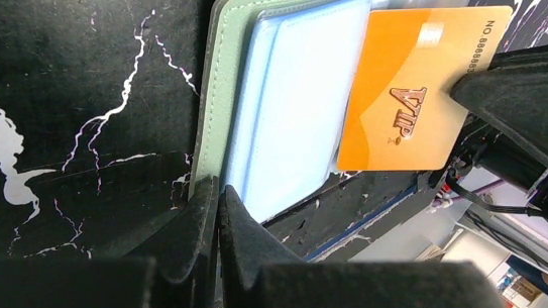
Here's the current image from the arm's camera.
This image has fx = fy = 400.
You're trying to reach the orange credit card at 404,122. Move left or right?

Right

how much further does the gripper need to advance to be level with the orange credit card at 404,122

4.1 cm

